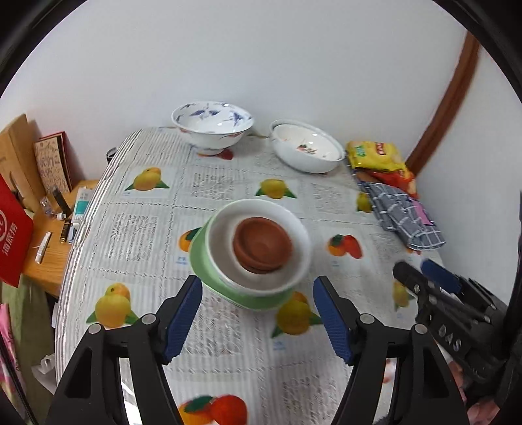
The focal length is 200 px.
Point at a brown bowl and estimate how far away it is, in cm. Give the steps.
Pixel: (262, 245)
Endpoints: (232, 245), (292, 245)
Apparent span = 292 - 232 = 60 px
Actual span ≈ 7.4 cm
Distance = focal length × actual span / apparent span = 200 × 7.4 / 60 = 24.7 cm
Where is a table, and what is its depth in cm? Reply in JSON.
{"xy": [137, 235], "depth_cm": 26.5}
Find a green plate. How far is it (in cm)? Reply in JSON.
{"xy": [199, 258], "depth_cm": 23.4}
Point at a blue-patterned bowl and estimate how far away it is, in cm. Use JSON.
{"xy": [212, 126], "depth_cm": 45.1}
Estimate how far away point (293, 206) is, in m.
0.381
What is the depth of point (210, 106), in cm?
42.8
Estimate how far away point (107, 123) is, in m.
0.398
